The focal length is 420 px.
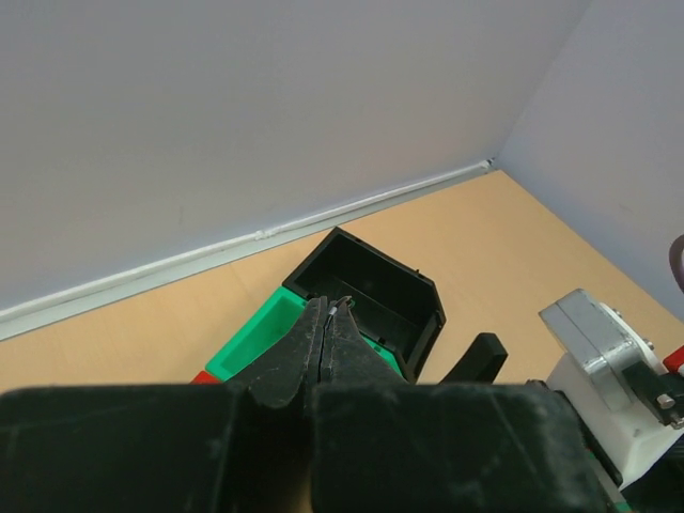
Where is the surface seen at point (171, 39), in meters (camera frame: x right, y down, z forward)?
(-0.143, -0.184, 0.342)

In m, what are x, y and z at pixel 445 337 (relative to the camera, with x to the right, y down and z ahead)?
(0.133, 0.099, 0.554)

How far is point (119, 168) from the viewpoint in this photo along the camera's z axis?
40.0 cm

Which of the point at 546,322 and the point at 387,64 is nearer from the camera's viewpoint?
the point at 546,322

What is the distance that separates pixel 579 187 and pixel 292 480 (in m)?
0.863

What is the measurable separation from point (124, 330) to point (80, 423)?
0.484 m

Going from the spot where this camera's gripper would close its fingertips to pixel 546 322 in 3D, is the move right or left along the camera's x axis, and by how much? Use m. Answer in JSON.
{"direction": "right", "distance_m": 0.101}

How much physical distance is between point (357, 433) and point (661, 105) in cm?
82.7

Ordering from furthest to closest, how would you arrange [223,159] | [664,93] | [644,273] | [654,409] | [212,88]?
[644,273] > [664,93] > [223,159] > [212,88] > [654,409]

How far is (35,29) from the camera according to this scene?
286 mm

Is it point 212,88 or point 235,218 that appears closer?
point 212,88

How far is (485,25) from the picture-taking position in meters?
0.561

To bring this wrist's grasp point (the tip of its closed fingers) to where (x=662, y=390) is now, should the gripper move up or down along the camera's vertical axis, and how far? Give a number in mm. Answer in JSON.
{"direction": "down", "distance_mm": 35}

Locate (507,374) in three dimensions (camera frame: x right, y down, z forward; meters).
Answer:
(0.209, 0.145, 0.538)

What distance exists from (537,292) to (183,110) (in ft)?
1.815

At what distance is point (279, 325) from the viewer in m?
0.475

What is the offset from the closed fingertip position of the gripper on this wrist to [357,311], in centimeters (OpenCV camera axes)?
(2.2, 4.7, 39.4)

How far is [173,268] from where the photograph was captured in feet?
1.740

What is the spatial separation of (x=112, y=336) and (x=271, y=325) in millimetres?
173

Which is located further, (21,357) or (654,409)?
(21,357)

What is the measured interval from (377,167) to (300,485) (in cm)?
62.8

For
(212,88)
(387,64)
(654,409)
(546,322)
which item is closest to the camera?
(654,409)

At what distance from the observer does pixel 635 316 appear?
2.187 feet

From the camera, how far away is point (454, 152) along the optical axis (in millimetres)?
778

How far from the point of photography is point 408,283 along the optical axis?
0.515 metres

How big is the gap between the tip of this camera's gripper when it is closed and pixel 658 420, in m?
0.152

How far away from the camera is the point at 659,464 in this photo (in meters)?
0.211
